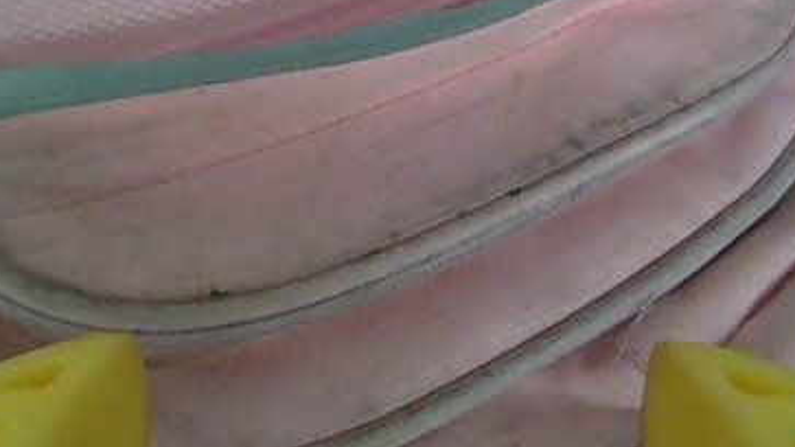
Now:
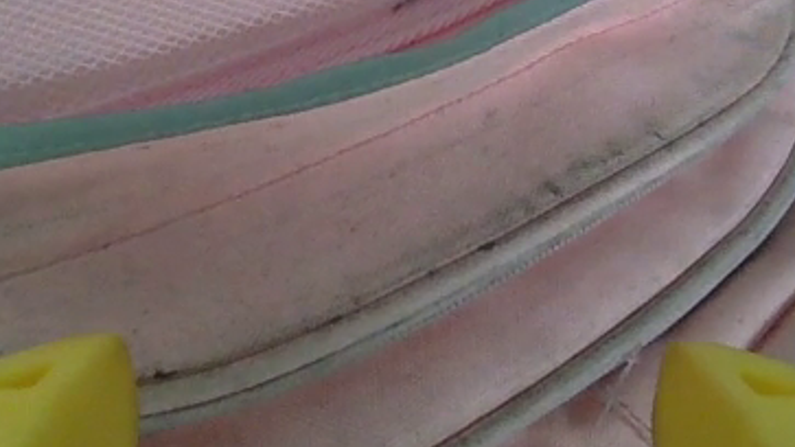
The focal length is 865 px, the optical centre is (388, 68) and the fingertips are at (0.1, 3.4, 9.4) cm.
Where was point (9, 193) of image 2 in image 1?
[81, 128]
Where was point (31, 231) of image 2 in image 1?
[100, 162]
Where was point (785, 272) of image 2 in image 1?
[790, 238]
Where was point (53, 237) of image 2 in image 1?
[119, 169]
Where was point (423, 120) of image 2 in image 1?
[455, 79]
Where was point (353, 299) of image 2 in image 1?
[391, 234]
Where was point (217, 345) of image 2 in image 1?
[266, 270]
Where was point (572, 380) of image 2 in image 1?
[589, 323]
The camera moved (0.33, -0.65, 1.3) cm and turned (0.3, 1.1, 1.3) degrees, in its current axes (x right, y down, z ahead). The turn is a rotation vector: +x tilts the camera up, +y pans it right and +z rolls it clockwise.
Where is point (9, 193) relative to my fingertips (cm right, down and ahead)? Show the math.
In image 1: (81, 128)
Lens distortion: small
Without the rotation = (81, 128) rotated by (-0.3, -1.1, -1.3) degrees = (64, 140)
Shift in x = 64 - 9 = 55 px
Pixels from centre = 64 - 388 = -324 px
Depth = (focal length * move right - pixels from centre * move ahead) / shift = (865 * 0.33 - (-324) * 1.3) / 55 = (285.45 - (-421.2)) / 55 = 706.65 / 55 = 12.8 cm
Right of the camera = (x - centre x) * depth / focal length = (9 - 388) * 12.8 / 865 = -5.6 cm
Down from the camera = (y - centre y) * depth / focal length = (193 - 68) * 12.8 / 865 = 1.8 cm
From the fingertips = (right, down, depth) - fingertips = (-5.6, 1.8, 12.8) - (0.1, 3.4, 9.4) = (-5.7, -1.6, 3.4) cm
Between the fingers? no
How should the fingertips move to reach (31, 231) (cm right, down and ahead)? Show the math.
In image 1: (100, 162)
Lens distortion: small
Without the rotation = (100, 162) rotated by (-0.3, -1.1, -1.3) degrees = (84, 174)
Shift in y = 174 - 231 = -57 px
Pixels from centre = 174 - 68 = 106 px
Depth = (focal length * move down - pixels from centre * move ahead) / shift = (865 * (-0.65) - 106 * 1.3) / (-57) = (-562.25 - 137.8) / (-57) = -700.05 / (-57) = 12.3 cm
Right of the camera = (x - centre x) * depth / focal length = (31 - 388) * 12.3 / 865 = -5.1 cm
Down from the camera = (y - centre y) * depth / focal length = (231 - 68) * 12.3 / 865 = 2.3 cm
From the fingertips = (right, down, depth) - fingertips = (-5.1, 2.3, 12.3) - (0.1, 3.4, 9.4) = (-5.2, -1.1, 2.9) cm
Between the fingers? no
